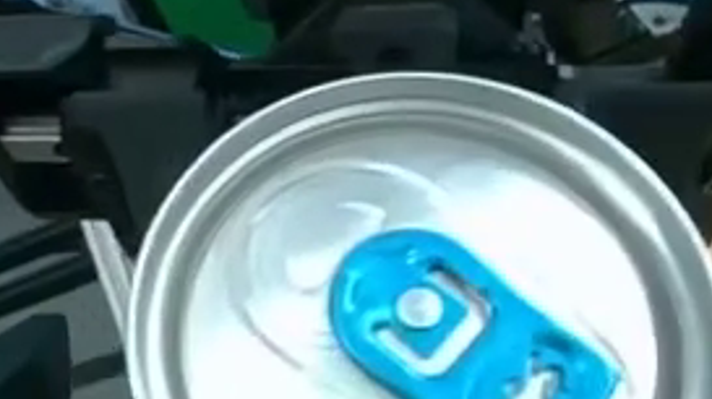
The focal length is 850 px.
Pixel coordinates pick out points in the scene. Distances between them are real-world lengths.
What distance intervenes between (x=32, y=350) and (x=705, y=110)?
0.356ft

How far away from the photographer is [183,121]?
151 mm

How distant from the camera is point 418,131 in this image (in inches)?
3.25

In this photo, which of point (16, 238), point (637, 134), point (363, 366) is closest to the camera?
point (363, 366)

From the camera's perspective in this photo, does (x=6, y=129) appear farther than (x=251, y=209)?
Yes

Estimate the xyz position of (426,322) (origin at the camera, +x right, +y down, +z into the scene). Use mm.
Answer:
(6, 11, 77)

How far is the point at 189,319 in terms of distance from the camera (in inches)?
3.09

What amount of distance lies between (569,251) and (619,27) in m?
0.555

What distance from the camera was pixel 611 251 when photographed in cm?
8.0

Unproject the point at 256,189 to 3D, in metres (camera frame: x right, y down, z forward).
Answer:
(-0.010, -0.001, 0.081)

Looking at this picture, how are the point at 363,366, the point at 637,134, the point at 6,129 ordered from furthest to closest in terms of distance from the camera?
the point at 6,129, the point at 637,134, the point at 363,366

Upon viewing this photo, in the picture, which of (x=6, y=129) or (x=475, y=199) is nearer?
(x=475, y=199)

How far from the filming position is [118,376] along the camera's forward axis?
1.968 ft

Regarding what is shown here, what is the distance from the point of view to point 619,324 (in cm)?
7.8

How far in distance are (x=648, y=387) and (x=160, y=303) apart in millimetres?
45

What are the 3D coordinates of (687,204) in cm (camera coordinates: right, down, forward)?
(5.7, 0.1, 15.2)

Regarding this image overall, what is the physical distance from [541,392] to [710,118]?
0.083 metres

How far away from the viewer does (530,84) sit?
0.522 feet

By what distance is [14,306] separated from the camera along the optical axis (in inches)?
27.46

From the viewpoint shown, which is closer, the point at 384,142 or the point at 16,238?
the point at 384,142

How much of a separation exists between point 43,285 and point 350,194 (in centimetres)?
66.7

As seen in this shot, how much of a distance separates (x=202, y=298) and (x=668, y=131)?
9.3 centimetres

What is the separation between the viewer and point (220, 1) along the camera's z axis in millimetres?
1652
